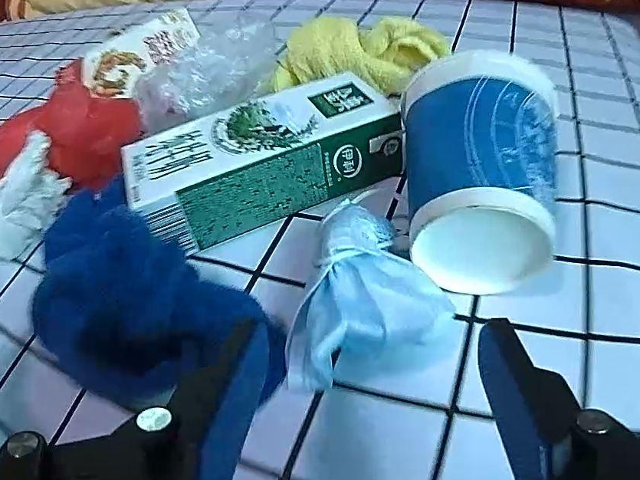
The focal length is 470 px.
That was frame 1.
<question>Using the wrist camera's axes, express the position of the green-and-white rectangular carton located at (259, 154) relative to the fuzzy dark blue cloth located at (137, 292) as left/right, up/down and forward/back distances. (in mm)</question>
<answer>30 mm to the right; 51 mm up; 56 mm forward</answer>
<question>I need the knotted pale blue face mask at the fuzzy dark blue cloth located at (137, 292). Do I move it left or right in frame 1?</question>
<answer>left</answer>
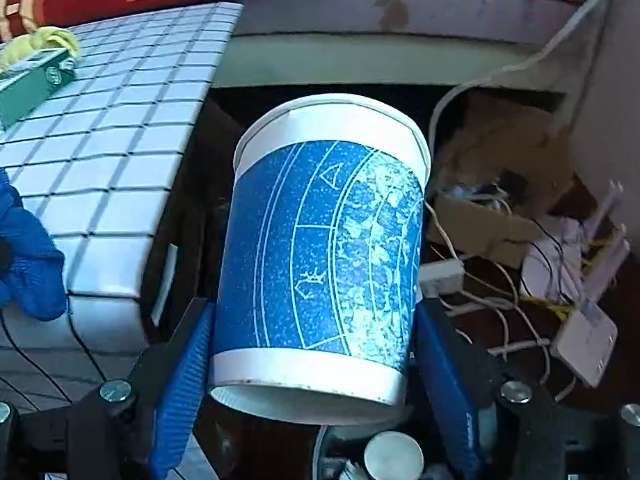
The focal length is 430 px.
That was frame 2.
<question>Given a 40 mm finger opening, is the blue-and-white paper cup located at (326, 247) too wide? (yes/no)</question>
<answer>yes</answer>
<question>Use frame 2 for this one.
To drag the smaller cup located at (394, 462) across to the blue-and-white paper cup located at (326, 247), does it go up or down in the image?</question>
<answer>up</answer>
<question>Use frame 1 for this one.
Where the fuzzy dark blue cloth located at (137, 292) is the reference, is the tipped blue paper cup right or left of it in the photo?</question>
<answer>right</answer>
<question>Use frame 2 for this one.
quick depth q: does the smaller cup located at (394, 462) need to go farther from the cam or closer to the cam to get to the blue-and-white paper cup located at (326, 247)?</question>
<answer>closer</answer>
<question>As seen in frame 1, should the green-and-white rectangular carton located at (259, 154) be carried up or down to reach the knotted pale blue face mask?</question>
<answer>down</answer>
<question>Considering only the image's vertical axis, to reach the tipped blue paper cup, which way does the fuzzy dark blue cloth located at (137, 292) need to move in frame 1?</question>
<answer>up</answer>
